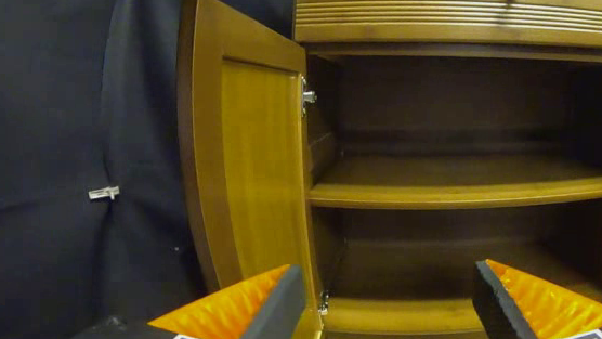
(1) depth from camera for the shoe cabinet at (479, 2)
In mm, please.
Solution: ~333 millimeters
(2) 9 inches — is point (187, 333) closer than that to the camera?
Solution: Yes
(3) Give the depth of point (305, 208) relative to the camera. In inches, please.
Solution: ~17.8 inches
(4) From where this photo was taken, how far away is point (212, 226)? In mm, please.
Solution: ~192 millimeters
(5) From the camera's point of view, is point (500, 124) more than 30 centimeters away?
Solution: Yes
